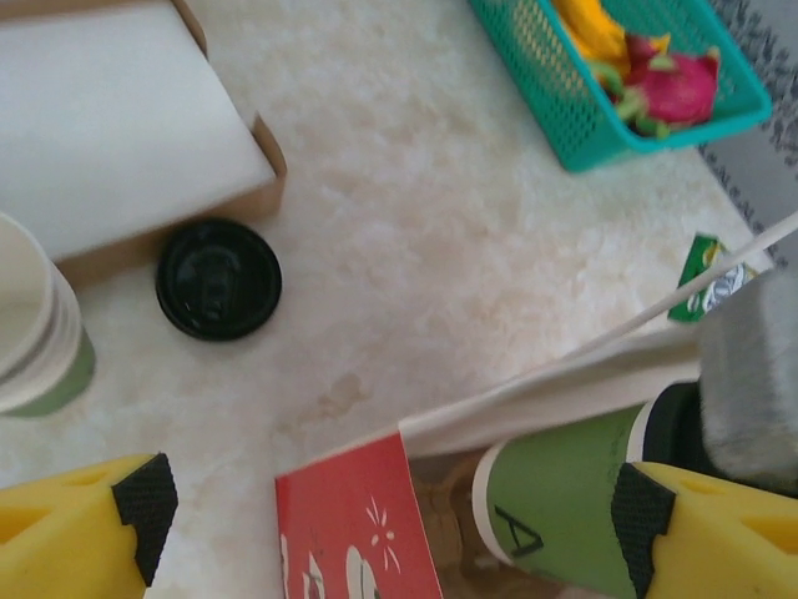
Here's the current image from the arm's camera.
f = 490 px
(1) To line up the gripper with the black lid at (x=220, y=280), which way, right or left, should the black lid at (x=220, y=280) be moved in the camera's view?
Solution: right
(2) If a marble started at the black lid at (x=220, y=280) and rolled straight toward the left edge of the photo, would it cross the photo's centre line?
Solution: no
